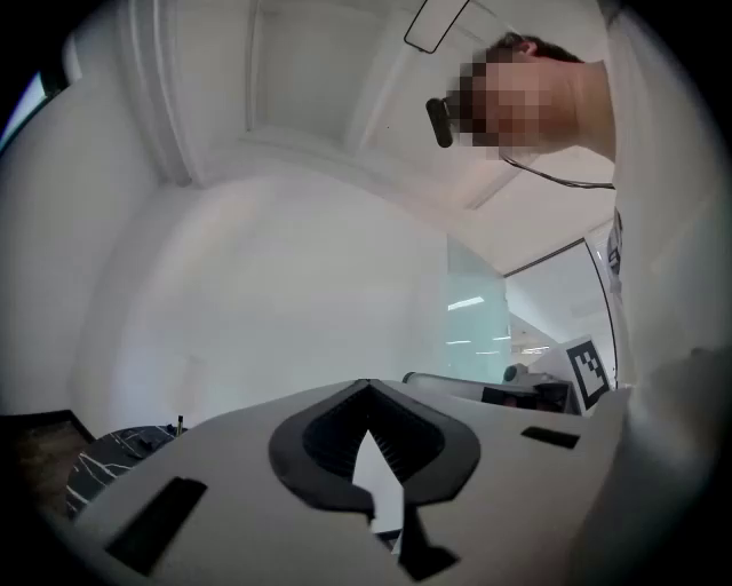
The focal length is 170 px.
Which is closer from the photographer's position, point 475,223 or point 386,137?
point 386,137

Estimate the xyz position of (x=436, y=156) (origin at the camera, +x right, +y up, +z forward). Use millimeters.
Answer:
(831, 1640, 1645)

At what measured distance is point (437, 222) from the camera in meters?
1.627

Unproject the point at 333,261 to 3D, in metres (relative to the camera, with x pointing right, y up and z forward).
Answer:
(-0.199, 0.198, 1.022)

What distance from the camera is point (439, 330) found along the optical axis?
110.1 centimetres

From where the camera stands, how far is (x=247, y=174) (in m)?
1.029

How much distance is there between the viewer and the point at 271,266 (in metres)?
0.896

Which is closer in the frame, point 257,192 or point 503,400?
point 503,400

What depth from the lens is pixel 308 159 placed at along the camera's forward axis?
1.345m

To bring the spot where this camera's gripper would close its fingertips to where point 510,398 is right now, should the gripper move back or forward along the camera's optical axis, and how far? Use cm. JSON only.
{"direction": "back", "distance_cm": 2.2}

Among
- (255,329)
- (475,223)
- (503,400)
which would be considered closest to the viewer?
(503,400)

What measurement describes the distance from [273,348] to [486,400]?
2.926ft

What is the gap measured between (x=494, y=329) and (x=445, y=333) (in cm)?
59.1

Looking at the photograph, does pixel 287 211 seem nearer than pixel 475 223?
Yes

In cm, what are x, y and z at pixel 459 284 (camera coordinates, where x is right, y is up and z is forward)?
(74.3, 7.8, 128.2)

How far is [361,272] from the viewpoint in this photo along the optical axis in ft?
3.471

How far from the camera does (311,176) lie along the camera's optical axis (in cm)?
119.8

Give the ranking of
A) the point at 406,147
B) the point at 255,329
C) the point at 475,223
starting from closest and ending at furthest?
1. the point at 255,329
2. the point at 406,147
3. the point at 475,223

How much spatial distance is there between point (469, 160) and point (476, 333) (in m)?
1.984

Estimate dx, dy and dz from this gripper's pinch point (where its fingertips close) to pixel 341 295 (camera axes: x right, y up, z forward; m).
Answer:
(-0.149, 0.044, 0.860)

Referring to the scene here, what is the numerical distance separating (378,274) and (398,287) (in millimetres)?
161

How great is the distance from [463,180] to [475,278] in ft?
4.667

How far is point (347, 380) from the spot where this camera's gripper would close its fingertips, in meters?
0.834

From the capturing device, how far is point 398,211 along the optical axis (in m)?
1.354

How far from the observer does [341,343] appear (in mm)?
889

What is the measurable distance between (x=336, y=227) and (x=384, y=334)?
762mm

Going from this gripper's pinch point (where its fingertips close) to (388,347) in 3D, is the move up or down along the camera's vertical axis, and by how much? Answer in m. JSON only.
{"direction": "down", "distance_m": 0.252}
